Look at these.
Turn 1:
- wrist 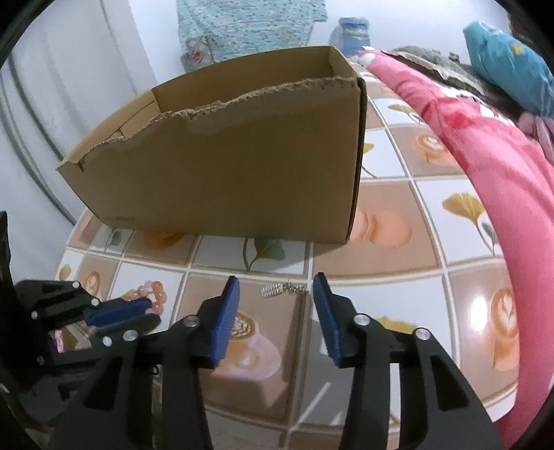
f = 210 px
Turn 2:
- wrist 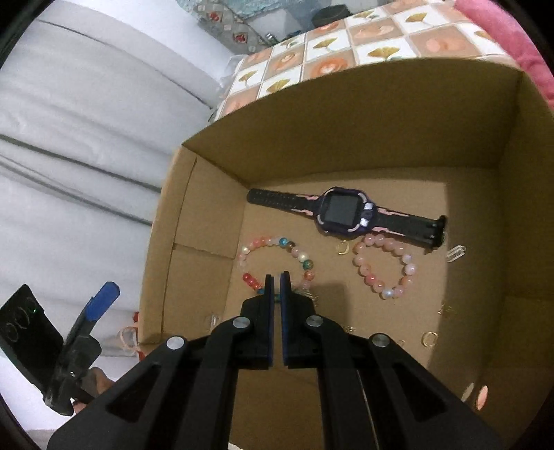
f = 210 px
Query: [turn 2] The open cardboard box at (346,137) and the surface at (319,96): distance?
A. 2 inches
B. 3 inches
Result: A.
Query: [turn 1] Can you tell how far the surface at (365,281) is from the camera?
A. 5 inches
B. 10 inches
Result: A.
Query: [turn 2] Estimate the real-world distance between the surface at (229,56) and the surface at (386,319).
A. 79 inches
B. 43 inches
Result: A.
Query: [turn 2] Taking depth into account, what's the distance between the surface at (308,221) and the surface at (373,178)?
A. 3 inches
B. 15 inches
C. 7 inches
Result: A.
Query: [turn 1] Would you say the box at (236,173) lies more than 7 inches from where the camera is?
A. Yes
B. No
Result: B.
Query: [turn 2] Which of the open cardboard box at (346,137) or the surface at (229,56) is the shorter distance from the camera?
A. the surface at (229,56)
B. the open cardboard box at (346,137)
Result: B.
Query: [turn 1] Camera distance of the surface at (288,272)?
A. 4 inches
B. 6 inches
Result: B.
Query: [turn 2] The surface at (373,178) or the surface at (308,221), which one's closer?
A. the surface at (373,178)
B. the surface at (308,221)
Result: A.
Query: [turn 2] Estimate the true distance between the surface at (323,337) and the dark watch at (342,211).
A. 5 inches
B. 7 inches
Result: A.
